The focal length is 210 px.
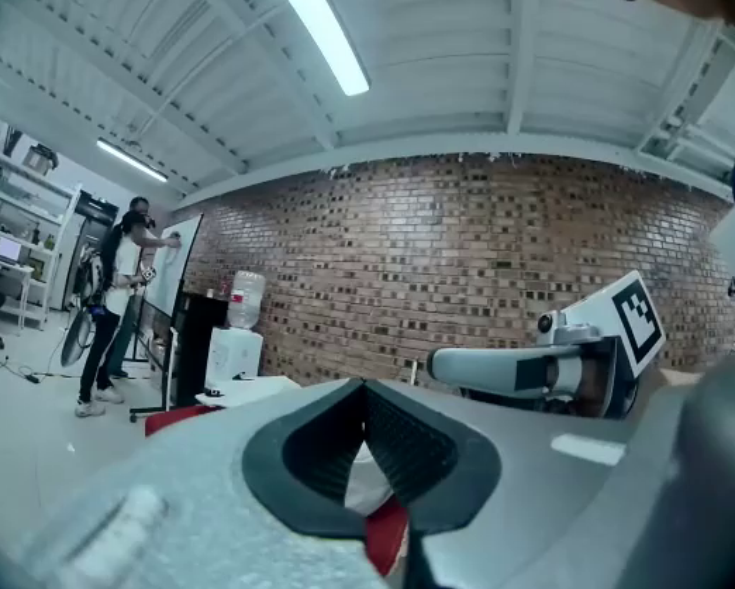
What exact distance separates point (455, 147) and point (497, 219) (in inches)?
27.67

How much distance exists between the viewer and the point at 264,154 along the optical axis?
2.157 m

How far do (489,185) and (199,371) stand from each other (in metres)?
2.705

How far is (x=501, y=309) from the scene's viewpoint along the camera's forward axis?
1.137m

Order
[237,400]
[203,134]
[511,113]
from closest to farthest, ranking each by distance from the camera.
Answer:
[237,400]
[511,113]
[203,134]

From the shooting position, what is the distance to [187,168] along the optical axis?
7.846ft

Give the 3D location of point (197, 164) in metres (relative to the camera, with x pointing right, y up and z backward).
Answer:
(-2.540, 1.907, -2.300)

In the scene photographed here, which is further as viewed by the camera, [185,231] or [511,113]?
[185,231]

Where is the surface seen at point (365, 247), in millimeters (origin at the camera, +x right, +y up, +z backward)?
(-14, 336, -1488)

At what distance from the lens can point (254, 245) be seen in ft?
6.197

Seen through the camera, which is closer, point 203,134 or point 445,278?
point 445,278

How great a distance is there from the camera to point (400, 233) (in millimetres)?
1421

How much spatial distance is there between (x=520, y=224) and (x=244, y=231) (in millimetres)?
2441

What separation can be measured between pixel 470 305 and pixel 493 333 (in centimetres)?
20.9

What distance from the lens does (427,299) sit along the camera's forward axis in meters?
1.292

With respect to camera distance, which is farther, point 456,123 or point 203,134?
point 203,134

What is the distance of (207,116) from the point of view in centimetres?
147.3

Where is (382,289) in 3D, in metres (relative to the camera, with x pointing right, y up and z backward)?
(0.098, 0.032, -1.397)

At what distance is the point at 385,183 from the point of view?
5.007 feet

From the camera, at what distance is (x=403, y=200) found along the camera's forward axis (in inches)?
57.13

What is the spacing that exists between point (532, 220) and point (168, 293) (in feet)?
9.009

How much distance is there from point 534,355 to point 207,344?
2.122 meters

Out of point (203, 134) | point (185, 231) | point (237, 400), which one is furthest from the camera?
point (203, 134)
